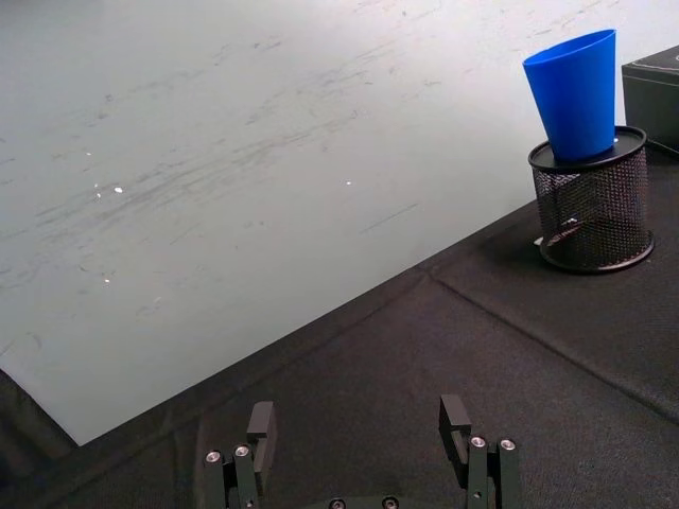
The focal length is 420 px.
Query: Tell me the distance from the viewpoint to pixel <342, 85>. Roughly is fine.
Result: about 646 mm
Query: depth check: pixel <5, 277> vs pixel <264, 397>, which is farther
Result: pixel <5, 277>
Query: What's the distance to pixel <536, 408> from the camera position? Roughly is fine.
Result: about 262 mm
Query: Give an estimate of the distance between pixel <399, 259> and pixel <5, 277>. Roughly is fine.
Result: about 614 mm
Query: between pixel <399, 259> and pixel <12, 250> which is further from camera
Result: pixel <399, 259>
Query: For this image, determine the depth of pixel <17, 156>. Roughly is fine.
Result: about 548 mm
